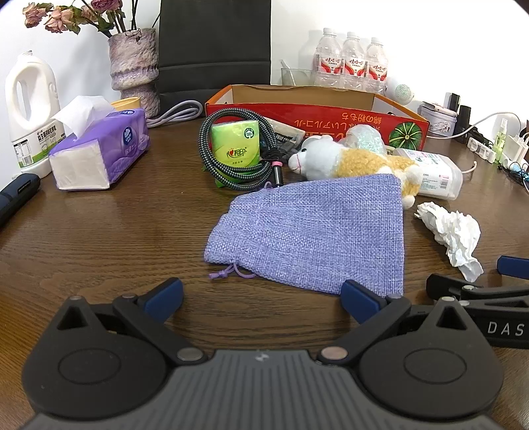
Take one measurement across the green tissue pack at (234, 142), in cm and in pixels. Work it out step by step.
Physical span ≈ 4.8 cm
Endpoints: (234, 121), (236, 167)
Span in pixels = √((236 - 234)² + (167 - 121)²) = 46 px
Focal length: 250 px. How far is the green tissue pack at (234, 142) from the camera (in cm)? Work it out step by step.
Depth = focal length · physical span / span in pixels = 250 · 4.8 / 46 = 26.1 cm
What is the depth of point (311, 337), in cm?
13.3
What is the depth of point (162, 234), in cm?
20.4
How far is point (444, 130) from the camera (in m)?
0.542
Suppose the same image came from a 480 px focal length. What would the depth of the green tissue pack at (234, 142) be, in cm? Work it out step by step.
Depth = focal length · physical span / span in pixels = 480 · 4.8 / 46 = 50.1 cm
